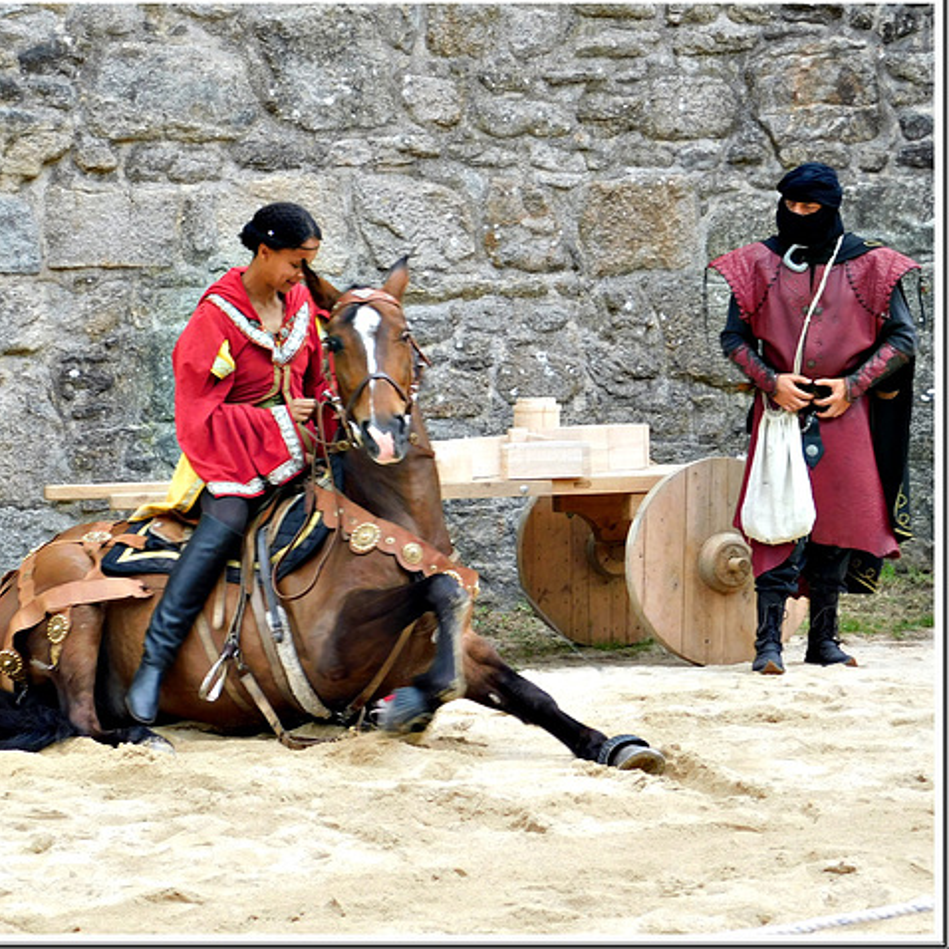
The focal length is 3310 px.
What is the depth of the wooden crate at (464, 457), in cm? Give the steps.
Edges: (432, 444), (505, 437)
Real size ≈ 29.8 cm
Size in the image = √((505 − 432)² + (444 − 437)²) = 73 px
Depth = focal length × real size / size in the image = 3310 × 29.8 / 73 = 1351.2 cm
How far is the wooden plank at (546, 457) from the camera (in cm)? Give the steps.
Edges: (502, 460), (589, 460)
Real size ≈ 34.1 cm
Size in the image = 589 − 502 = 87 px
Depth = focal length × real size / size in the image = 3310 × 34.1 / 87 = 1297.4 cm
